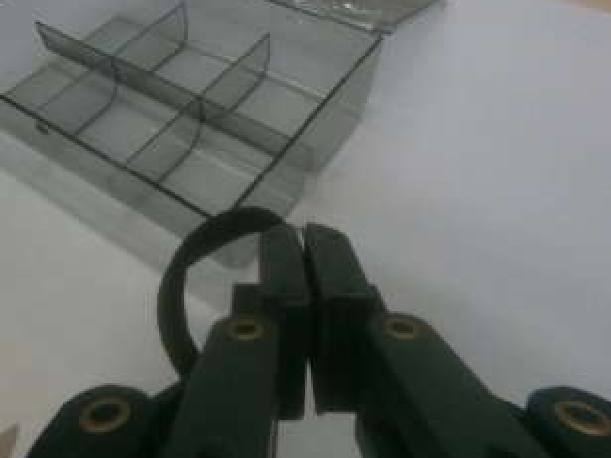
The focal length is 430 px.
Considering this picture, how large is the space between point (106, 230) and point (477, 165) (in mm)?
179

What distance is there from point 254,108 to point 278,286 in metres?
0.171

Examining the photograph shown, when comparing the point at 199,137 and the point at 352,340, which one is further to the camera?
the point at 199,137

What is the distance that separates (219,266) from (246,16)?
13.9 centimetres

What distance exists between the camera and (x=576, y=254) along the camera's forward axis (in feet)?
0.640

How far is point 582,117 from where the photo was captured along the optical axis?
241mm

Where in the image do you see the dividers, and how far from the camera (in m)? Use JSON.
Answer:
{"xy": [169, 98], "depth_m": 0.214}

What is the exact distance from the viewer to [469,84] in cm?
25.2

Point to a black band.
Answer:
[179,276]

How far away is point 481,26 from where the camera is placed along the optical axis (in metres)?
0.283

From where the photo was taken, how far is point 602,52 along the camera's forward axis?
27.2 cm

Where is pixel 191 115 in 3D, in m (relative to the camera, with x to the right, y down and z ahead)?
(-0.054, -0.053, 0.199)

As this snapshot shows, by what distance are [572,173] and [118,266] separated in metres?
0.216

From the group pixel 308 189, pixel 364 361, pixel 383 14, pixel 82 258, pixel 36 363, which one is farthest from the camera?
pixel 383 14

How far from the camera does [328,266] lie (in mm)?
84

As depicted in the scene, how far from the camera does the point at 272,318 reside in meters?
0.074

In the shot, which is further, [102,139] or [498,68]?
[498,68]

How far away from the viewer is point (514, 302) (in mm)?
181

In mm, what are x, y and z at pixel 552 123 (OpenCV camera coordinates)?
(128, -55, 238)
